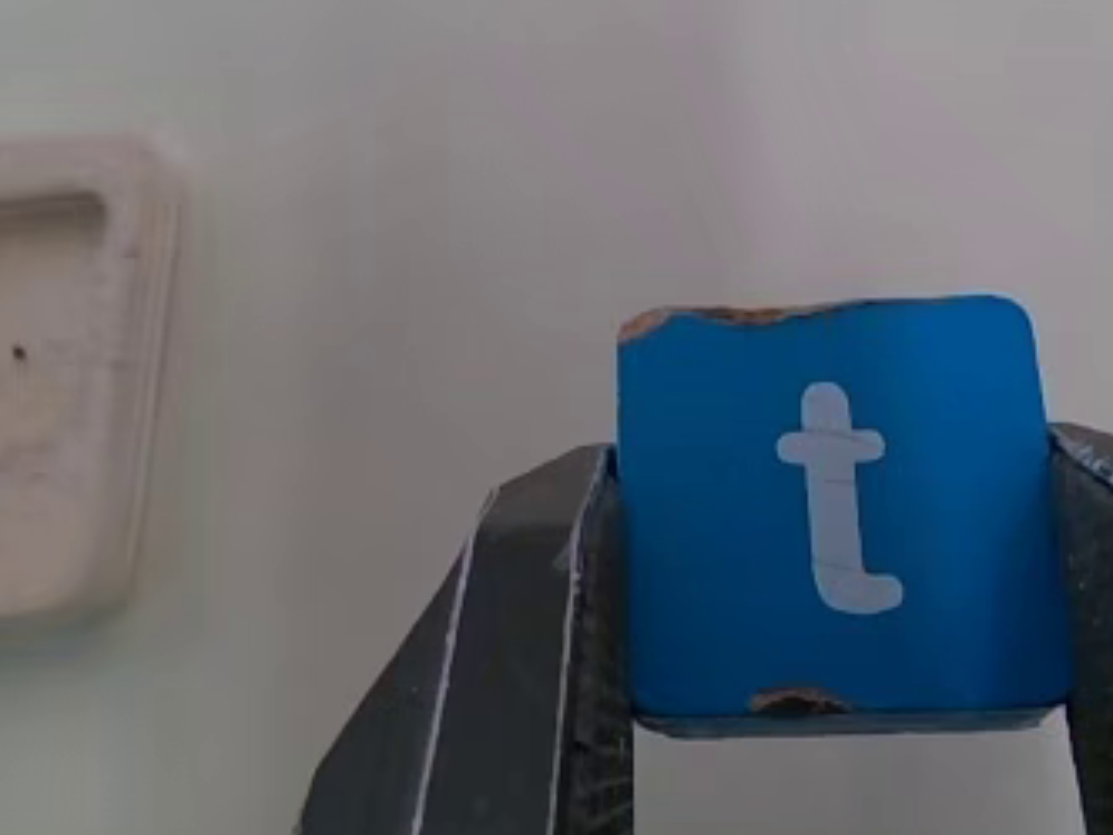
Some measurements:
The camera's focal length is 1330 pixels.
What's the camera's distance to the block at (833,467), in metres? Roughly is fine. 0.10m
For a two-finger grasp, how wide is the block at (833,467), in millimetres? 30mm
